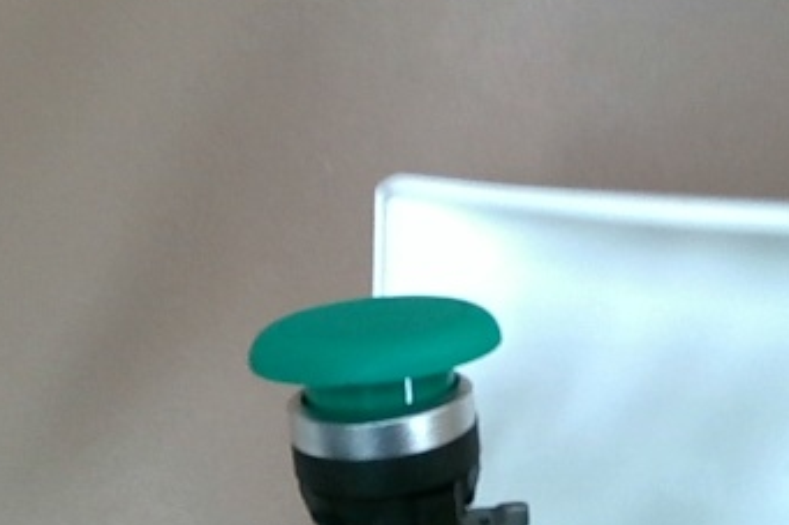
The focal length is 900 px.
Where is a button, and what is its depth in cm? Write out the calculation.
Position in the image: (375, 343)
Edges: (250, 366), (481, 354)
Size in the image = √((481 − 250)² + (366 − 354)²) = 231 px
Actual size ≈ 3.5 cm
Depth = focal length × actual size ÷ size in the image = 900 × 3.5 ÷ 231 = 13.6 cm
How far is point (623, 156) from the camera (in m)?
0.35
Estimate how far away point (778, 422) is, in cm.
29.7
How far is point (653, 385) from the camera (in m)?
0.30
